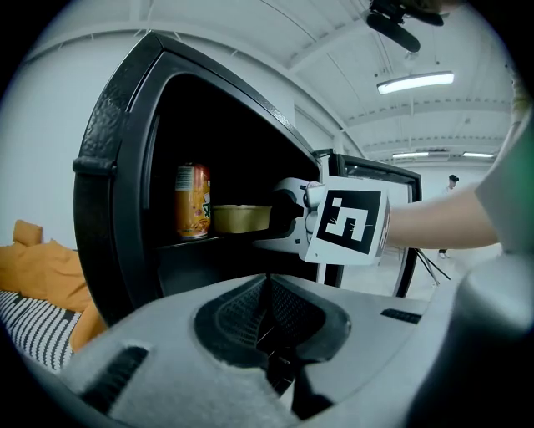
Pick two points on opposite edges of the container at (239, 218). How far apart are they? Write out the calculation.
Real size ≈ 4.6 cm
Edge pixels: (241, 205), (241, 233)
Size in the image = 233 - 205 = 28 px
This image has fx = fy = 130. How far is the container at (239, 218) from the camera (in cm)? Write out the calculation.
Depth = focal length × real size / size in the image = 130 × 4.6 / 28 = 21.4 cm
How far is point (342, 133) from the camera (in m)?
2.40
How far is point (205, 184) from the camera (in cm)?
18.0
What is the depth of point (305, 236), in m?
0.16
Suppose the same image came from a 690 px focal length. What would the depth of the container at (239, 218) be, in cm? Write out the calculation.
Depth = focal length × real size / size in the image = 690 × 4.6 / 28 = 113.4 cm
